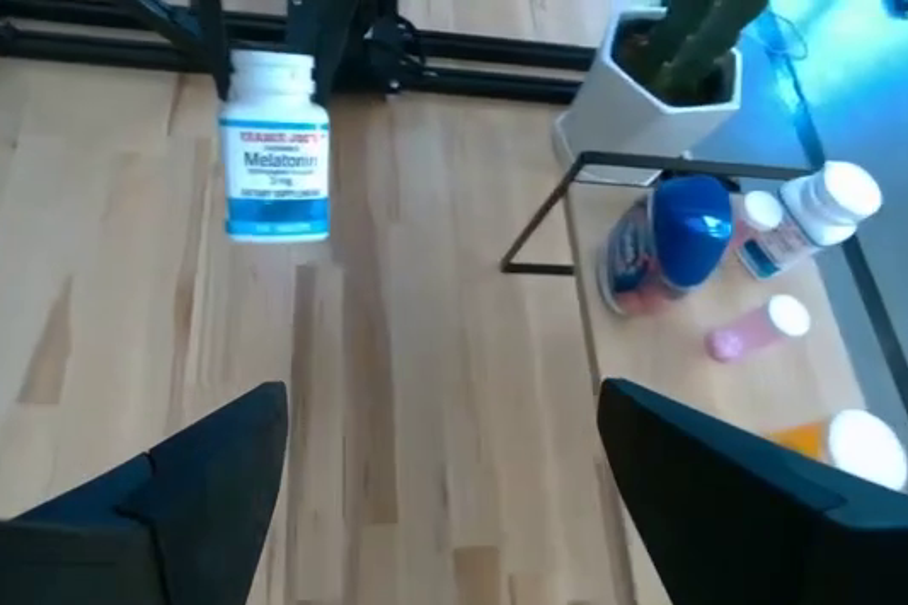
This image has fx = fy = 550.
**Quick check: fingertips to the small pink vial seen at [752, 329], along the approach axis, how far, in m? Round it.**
Around 0.22 m

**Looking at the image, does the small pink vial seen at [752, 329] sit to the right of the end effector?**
Yes

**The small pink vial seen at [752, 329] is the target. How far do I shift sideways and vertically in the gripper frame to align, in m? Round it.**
0.21 m right and 0.08 m down

